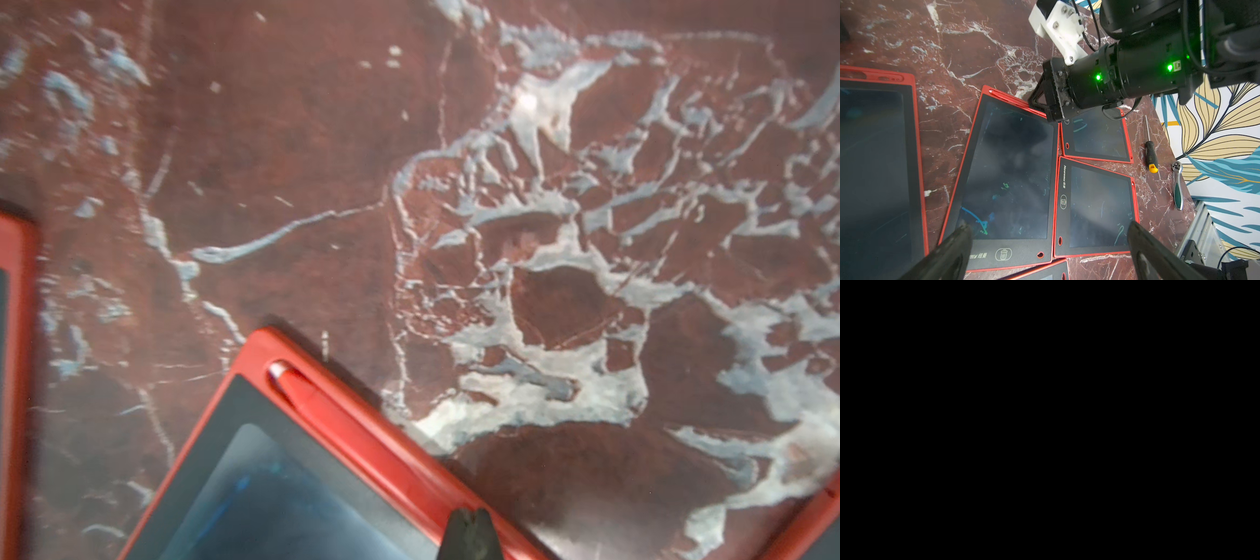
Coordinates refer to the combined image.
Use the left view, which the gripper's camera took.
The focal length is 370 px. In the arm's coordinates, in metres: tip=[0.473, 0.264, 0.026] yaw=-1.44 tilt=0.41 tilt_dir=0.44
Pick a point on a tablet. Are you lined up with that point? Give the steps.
Tablet: at (271, 534)
Going straight down, the gripper lands at: (472, 508)
Gap right in the picture ≈ -0.062 m
Gap up in the picture ≈ -0.012 m
Picture right, in the arm's axes = (cos(yaw), sin(yaw)) = (cos(-1.44), sin(-1.44)) = (0.130, -0.991)
Picture up, in the arm's axes = (-sin(yaw), cos(yaw)) = (0.991, 0.130)
Move = gap right × picture right + gap up × picture up = -0.062 × (0.130, -0.991) + (-0.012) × (0.991, 0.130) = (-0.020, 0.060) m
New position = tip + move = (0.473, 0.264) + (-0.020, 0.060) = (0.453, 0.324) m
Distance to move = √((-0.020)² + 0.060²) = 0.063 m
Lined up (within 0.02 m)? 0.063 ≥ 0.02, so no
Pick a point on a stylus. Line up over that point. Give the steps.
Stylus: at (349, 426)
Going straight down, the gripper lands at: (472, 508)
Gap right in the picture ≈ -0.035 m
Gap up in the picture ≈ 0.022 m
Picture right, in the arm's axes = (cos(yaw), sin(yaw)) = (cos(-1.44), sin(-1.44)) = (0.130, -0.991)
Picture up, in the arm's axes = (-sin(yaw), cos(yaw)) = (0.991, 0.130)
Move = gap right × picture right + gap up × picture up = -0.035 × (0.130, -0.991) + 0.022 × (0.991, 0.130) = (0.017, 0.038) m
New position = tip + move = (0.473, 0.264) + (0.017, 0.038) = (0.490, 0.302) m
Distance to move = √(0.017² + 0.038²) = 0.042 m
Lined up already (within 0.02 m)? 0.042 ≥ 0.02, so no
